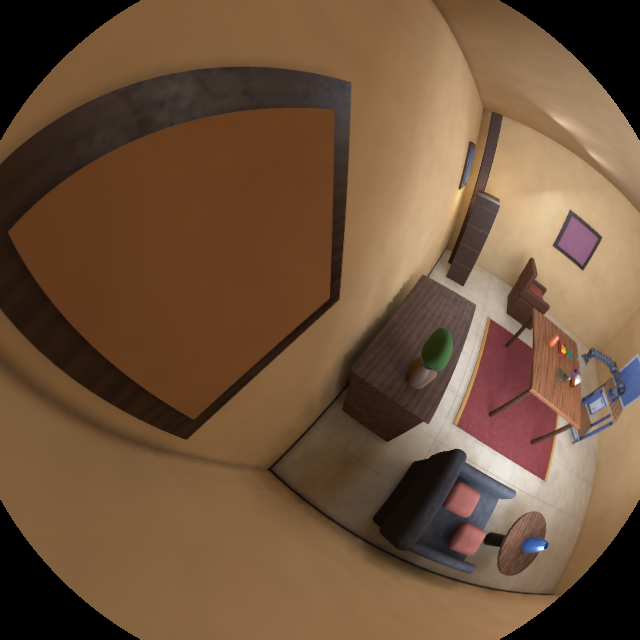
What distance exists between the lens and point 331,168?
0.39m

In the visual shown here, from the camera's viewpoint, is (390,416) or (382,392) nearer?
(382,392)

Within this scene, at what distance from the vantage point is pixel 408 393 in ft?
3.94

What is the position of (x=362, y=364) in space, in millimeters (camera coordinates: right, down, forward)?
(264, 276, 1337)

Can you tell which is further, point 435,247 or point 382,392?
point 435,247

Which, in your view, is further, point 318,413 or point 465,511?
point 318,413

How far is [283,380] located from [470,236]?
3301mm

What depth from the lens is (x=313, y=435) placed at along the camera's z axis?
1877 millimetres

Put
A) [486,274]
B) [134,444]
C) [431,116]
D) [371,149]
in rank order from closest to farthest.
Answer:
[134,444] → [371,149] → [431,116] → [486,274]

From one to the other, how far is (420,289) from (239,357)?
169.9 centimetres

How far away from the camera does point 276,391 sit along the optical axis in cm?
89.7

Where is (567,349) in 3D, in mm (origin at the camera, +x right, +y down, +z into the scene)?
(2948, 351, 1410)

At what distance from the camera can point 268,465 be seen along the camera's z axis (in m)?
1.55

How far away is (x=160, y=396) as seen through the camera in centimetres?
33.8

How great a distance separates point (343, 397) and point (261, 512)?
1.56 m

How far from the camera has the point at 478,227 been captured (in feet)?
7.95

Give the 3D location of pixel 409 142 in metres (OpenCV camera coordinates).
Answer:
(0.378, -0.750, 0.667)

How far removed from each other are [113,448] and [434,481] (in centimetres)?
148.0

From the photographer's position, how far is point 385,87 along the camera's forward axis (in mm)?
383

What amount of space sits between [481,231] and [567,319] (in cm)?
304.4

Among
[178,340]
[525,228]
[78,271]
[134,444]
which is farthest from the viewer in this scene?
[525,228]

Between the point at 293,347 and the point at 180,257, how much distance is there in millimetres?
592

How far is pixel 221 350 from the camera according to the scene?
0.43m
